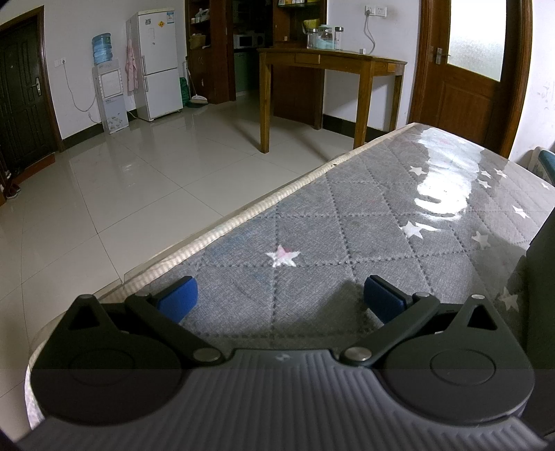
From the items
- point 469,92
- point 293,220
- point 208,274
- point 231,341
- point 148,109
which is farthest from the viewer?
point 148,109

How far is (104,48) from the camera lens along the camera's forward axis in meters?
2.041

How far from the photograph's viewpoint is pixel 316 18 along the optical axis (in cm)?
193.9

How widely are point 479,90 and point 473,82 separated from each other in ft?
0.258

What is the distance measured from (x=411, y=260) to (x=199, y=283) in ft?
0.470

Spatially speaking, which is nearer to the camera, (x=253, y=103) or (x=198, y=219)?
(x=198, y=219)

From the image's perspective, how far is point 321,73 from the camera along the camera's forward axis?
81.25 inches

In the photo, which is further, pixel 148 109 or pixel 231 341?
pixel 148 109

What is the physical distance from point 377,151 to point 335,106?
6.986 feet

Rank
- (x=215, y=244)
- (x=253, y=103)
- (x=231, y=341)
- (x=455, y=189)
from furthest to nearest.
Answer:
(x=253, y=103) > (x=455, y=189) > (x=215, y=244) > (x=231, y=341)

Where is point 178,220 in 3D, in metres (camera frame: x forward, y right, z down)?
(1.246, -0.532, 0.013)

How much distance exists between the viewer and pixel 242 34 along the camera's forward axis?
10.747 feet

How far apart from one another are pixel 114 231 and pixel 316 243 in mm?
1336

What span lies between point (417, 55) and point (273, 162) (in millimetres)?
1384

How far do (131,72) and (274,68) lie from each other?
5.963 ft

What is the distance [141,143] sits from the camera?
213.3cm

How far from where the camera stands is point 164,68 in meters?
2.533

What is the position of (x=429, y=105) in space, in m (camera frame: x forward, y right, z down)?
(1.735, 1.197, -0.917)

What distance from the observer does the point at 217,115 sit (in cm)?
276.1

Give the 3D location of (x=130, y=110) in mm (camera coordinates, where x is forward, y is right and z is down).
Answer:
(2789, -2022, -1424)

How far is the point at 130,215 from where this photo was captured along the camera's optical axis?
1.267 metres

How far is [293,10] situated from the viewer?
2.047 meters

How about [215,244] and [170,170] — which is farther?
[170,170]
